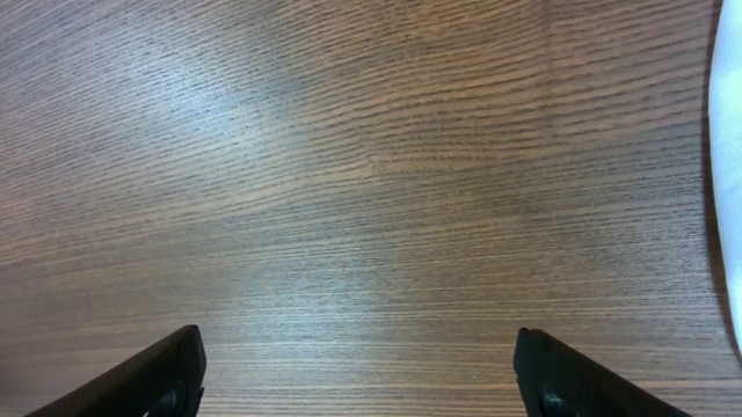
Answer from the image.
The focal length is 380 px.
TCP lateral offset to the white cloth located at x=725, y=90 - 122 mm right
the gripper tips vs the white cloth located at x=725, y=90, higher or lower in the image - lower
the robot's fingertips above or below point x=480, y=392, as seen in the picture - above
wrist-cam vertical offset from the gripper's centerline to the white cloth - 54 mm up
